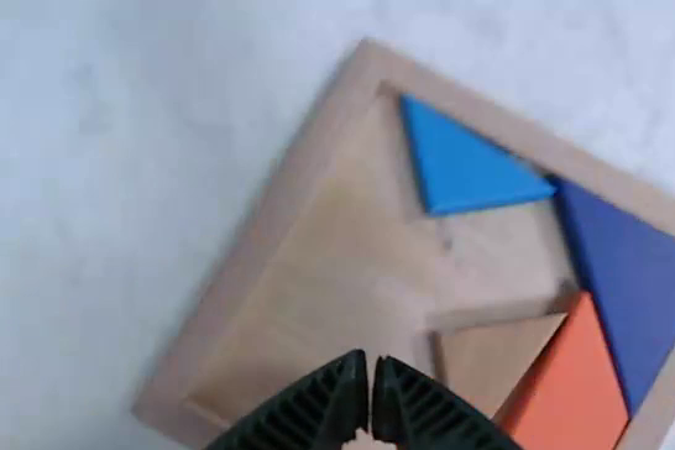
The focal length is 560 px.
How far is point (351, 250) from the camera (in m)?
0.158
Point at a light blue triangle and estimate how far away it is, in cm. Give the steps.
Pixel: (467, 168)
Endpoints: (435, 215), (482, 136)
Span in the image = √((482 - 435)² + (215 - 136)²) = 92 px
Real span ≈ 2.5 cm
Depth = focal length × real span / span in the image = 560 × 2.5 / 92 = 15.2 cm
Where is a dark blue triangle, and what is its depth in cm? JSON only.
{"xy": [637, 289], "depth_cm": 15.0}
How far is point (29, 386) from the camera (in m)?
0.155
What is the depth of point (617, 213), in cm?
15.2
